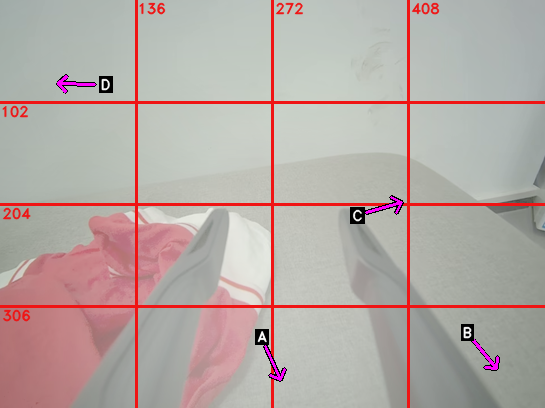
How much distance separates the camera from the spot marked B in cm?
Judging by eye, the spot marked B is 16.4 centimeters from the camera.
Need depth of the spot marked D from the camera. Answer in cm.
The photo places the spot marked D at a depth of 48.4 centimeters.
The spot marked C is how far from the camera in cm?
The camera sees the spot marked C at a depth of 31.8 centimeters.
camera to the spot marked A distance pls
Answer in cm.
From the viewpoint of this photo, the spot marked A is 17.2 centimeters away.
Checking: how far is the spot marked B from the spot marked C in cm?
distance from the spot marked B to the spot marked C is roughly 18.7 centimeters
